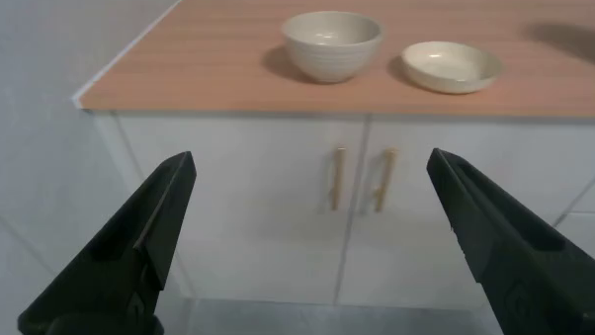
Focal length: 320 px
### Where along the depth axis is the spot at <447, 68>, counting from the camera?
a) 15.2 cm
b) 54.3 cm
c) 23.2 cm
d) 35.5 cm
b

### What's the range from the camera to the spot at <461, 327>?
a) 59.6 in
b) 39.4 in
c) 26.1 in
b

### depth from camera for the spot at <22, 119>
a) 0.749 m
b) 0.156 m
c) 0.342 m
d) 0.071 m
c

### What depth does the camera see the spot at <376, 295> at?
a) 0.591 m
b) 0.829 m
b

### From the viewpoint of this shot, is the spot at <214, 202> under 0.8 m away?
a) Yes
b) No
a

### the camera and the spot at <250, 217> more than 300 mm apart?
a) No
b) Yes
b

